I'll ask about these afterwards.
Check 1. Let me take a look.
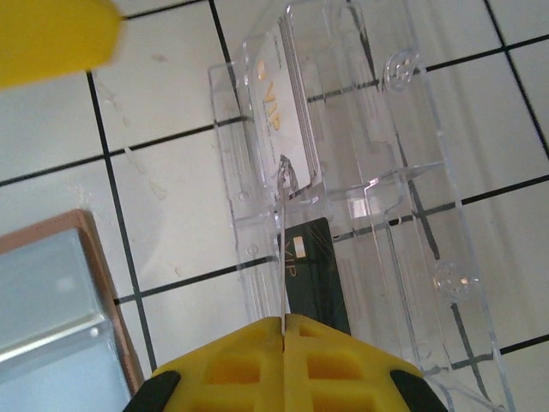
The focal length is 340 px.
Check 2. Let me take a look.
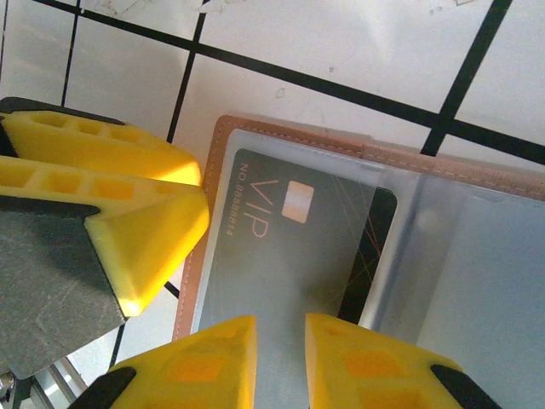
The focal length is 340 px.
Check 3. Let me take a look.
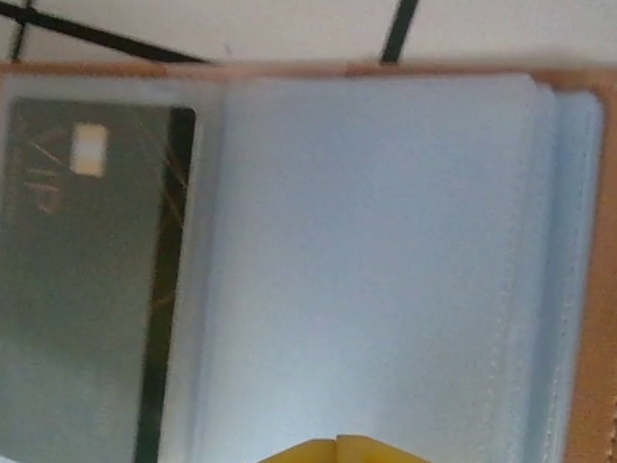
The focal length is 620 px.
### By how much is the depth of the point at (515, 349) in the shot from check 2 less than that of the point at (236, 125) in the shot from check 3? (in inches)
2.2

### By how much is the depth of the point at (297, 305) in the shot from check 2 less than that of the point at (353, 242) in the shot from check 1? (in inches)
4.7

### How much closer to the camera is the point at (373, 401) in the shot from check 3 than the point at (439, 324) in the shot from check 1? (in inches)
4.3

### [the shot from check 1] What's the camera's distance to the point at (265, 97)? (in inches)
7.6

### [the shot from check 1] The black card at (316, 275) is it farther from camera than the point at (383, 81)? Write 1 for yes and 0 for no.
0

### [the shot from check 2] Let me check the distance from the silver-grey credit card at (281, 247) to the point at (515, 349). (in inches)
2.6

